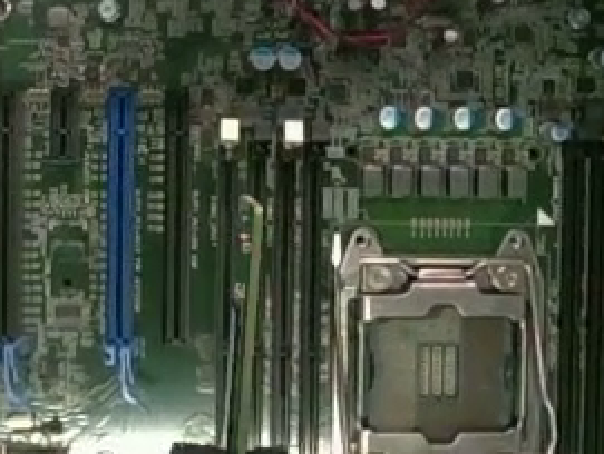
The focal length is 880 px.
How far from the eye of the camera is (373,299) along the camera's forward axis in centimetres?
32.1

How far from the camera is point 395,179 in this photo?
31.9cm

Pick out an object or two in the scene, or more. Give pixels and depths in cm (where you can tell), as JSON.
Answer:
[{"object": "ram", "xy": [250, 317]}, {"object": "CPU socket", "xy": [440, 377], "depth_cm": 33.2}]

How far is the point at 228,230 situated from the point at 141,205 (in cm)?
3.3

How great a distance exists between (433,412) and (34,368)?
14.6 centimetres

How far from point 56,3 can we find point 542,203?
0.628 feet

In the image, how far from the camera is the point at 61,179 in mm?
310

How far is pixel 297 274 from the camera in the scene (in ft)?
1.06

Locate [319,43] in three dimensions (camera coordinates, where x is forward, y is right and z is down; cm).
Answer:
(31.7, 0.6, -6.7)

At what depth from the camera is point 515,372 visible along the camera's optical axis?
0.34 m

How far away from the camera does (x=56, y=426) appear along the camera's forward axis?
0.32 meters

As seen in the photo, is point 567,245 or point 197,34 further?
point 567,245

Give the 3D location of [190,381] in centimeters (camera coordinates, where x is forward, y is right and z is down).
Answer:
(32.3, -4.1, 5.6)

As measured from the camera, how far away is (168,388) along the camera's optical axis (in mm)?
322

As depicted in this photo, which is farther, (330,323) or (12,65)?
(330,323)

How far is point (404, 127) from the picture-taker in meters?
0.32
